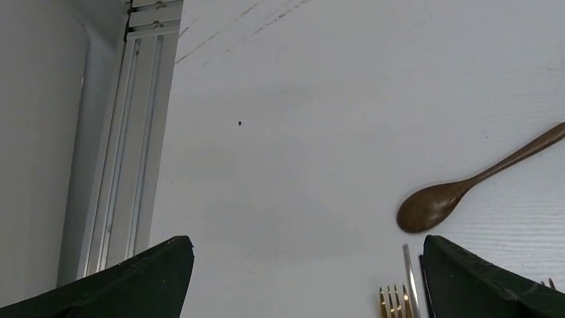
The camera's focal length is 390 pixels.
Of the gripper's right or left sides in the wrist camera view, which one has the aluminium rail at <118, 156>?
left

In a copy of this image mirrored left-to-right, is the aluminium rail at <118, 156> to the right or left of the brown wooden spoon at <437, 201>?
right

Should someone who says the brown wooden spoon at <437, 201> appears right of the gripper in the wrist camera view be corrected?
no

